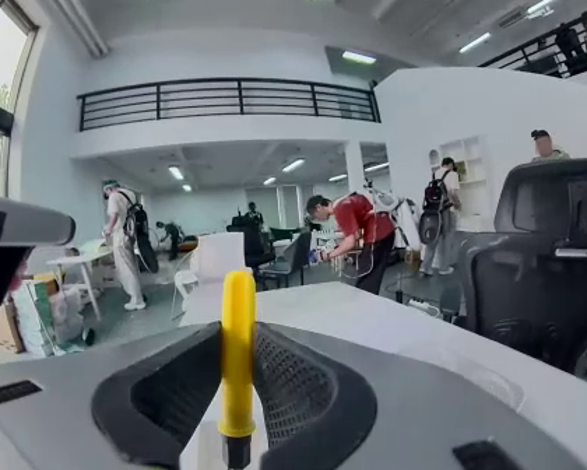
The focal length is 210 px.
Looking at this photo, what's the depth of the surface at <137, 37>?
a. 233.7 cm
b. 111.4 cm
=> a
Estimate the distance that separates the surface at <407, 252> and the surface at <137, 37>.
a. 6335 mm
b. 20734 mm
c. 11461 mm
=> a
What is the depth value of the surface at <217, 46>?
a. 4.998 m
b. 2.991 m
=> b
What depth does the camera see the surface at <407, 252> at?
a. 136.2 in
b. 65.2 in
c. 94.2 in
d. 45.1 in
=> a
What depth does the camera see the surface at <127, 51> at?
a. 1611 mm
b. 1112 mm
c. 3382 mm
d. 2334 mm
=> d
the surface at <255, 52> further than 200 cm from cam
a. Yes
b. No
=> a
